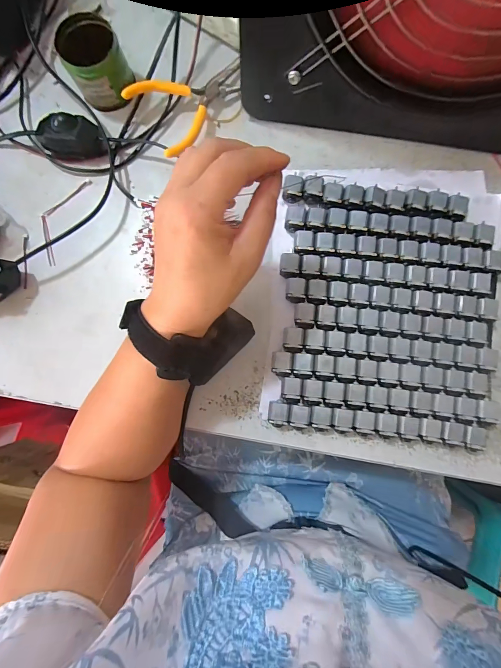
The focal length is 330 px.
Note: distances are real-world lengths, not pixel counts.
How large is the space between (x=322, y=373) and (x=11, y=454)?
523mm

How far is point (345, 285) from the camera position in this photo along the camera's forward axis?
0.309 meters

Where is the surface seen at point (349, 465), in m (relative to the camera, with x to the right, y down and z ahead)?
(0.119, 0.158, 0.390)

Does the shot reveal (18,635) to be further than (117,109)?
No

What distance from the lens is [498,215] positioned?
324 millimetres

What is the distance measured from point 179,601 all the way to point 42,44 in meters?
0.511

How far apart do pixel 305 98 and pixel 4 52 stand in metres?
0.324

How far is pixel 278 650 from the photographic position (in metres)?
0.173

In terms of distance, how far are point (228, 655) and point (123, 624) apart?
60 mm

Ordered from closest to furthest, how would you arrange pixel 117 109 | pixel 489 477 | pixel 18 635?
pixel 18 635 → pixel 489 477 → pixel 117 109

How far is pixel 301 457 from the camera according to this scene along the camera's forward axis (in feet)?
1.327

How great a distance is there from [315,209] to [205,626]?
0.329m

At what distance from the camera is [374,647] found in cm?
17.8

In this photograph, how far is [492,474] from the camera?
11.90 inches

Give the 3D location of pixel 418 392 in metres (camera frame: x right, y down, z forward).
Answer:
(0.154, 0.054, 0.299)

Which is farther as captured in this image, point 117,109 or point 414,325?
point 117,109

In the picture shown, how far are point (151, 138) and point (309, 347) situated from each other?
26.6 centimetres

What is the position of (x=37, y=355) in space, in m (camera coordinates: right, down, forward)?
(-0.216, 0.021, 0.329)

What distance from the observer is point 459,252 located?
1.011 feet

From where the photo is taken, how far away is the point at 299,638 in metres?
0.178

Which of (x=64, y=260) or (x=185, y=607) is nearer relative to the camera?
(x=185, y=607)

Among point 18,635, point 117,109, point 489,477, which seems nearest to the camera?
point 18,635

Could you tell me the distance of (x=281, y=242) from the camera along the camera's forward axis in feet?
1.068
